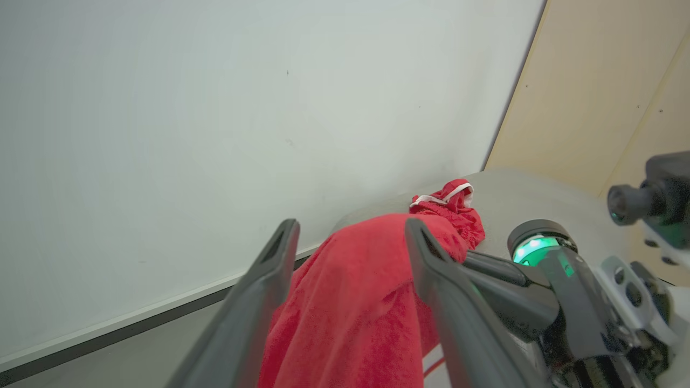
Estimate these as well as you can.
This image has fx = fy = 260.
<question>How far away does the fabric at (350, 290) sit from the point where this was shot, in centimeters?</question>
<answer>12.6</answer>
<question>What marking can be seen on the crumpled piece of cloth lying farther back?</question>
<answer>It has white trim along part of it.</answer>
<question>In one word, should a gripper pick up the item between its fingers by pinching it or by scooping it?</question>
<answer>Pinching</answer>
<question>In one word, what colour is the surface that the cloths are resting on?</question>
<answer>Grey</answer>
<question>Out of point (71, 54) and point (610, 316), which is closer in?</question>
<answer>point (610, 316)</answer>
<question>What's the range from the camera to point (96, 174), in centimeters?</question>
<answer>43.9</answer>
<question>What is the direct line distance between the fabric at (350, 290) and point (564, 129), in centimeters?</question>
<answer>155.3</answer>
